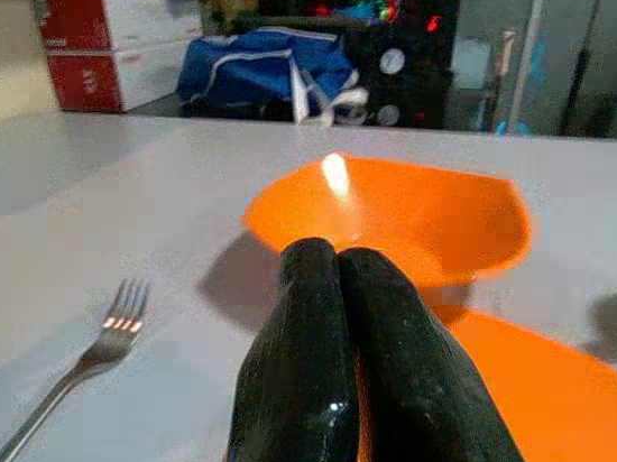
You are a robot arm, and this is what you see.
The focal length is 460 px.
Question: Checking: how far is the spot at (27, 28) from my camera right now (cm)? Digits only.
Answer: 80.0

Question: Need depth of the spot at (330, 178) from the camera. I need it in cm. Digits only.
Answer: 38.2

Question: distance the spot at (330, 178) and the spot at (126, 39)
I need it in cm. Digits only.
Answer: 64.4

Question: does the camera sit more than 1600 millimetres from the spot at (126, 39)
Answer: no

